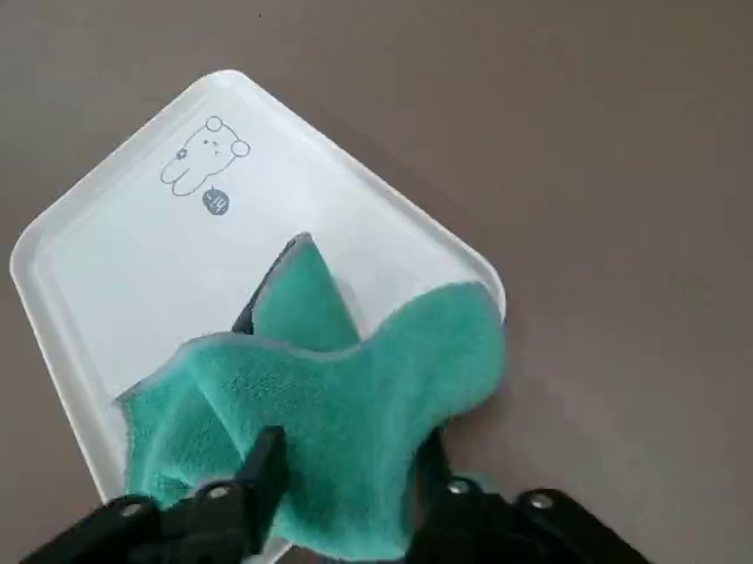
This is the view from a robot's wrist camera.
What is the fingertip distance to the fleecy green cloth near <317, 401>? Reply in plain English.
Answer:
From the fingertips, the distance to the fleecy green cloth near <317, 401> comes to 19 mm.
